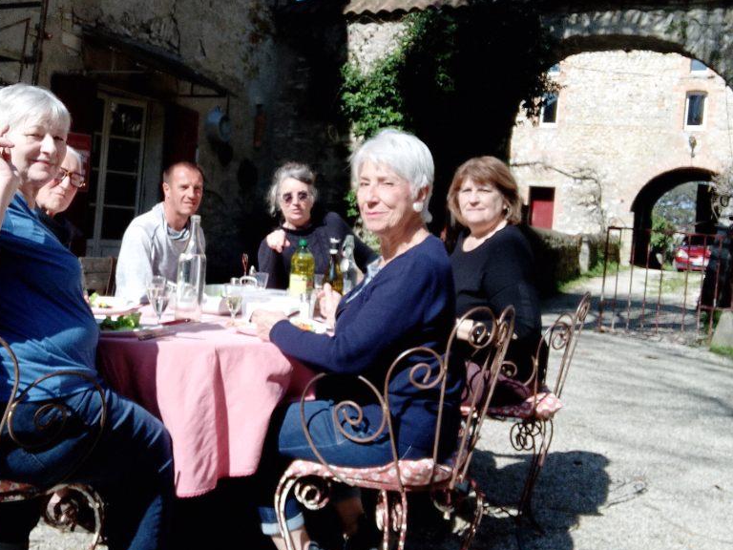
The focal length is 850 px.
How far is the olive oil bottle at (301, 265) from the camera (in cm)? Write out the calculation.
Opposite edges: (305, 239), (301, 299)
Real size ~ 25.6 cm
Size in pixels = sqrt((305 - 301)**2 + (299 - 239)**2) = 60 px
Depth = focal length * real size / size in pixels = 850 * 25.6 / 60 = 362.7 cm
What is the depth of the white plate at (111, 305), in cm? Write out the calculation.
Opposite edges: (88, 299), (139, 308)
Real size ~ 18.8 cm
Size in pixels = sqrt((139 - 88)**2 + (308 - 299)**2) = 52 px
Depth = focal length * real size / size in pixels = 850 * 18.8 / 52 = 307.3 cm
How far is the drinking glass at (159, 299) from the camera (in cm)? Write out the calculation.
Opposite edges: (164, 277), (156, 322)
Real size ~ 15.1 cm
Size in pixels = sqrt((164 - 156)**2 + (322 - 277)**2) = 46 px
Depth = focal length * real size / size in pixels = 850 * 15.1 / 46 = 279.0 cm
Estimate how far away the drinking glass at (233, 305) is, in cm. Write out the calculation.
Opposite edges: (233, 283), (233, 323)
Real size ~ 14.3 cm
Size in pixels = 323 - 283 = 40 px
Depth = focal length * real size / size in pixels = 850 * 14.3 / 40 = 303.9 cm
